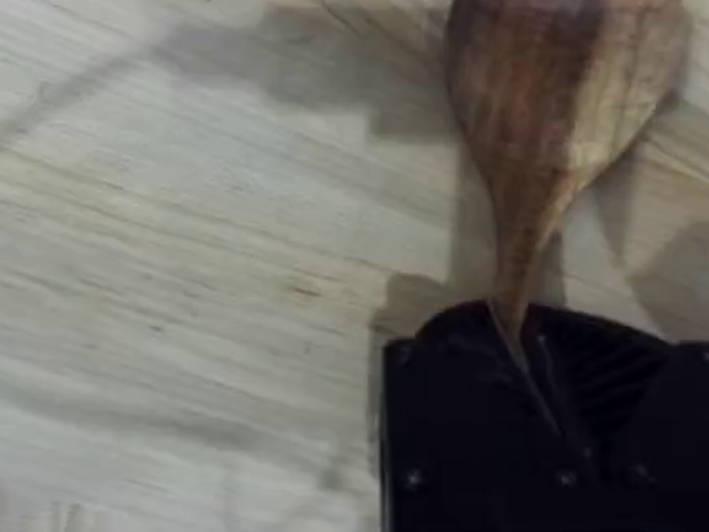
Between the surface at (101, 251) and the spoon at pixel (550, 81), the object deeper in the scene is the surface at (101, 251).
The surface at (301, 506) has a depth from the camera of 9 in.
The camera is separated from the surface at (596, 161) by 7 in.
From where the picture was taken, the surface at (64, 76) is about 8 in away.
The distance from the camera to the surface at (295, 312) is 8 in.
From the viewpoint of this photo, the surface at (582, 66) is 7 in away.
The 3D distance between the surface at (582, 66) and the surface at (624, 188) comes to 2 in.
